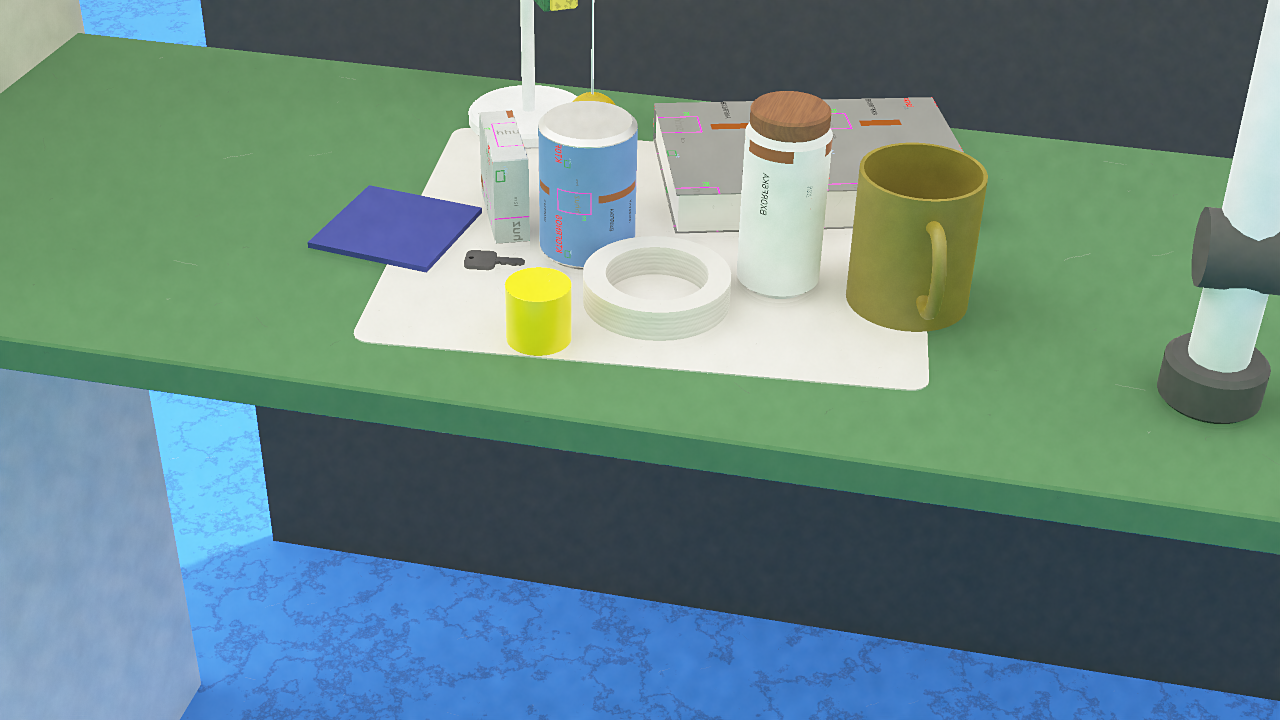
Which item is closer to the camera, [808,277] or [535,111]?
[808,277]

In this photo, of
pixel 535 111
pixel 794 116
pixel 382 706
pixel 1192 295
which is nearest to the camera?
pixel 794 116

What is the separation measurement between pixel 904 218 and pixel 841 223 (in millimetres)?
174

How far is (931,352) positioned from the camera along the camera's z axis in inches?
45.78

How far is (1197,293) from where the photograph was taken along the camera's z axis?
1.238 meters

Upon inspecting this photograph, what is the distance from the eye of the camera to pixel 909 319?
1.177 m

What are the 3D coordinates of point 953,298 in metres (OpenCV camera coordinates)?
(0.226, -0.044, 1.177)

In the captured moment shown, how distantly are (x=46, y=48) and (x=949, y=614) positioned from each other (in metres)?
1.319

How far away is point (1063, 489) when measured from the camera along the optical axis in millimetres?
1037

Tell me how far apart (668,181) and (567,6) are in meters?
0.283

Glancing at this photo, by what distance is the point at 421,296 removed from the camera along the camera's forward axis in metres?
1.208

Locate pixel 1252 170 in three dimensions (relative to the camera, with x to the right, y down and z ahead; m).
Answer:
(0.382, -0.118, 1.017)

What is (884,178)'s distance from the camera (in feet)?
3.953

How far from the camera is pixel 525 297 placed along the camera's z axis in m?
1.125

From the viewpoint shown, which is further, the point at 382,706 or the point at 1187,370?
the point at 382,706

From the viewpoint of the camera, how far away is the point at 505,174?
4.076ft

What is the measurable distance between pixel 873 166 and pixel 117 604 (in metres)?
1.094
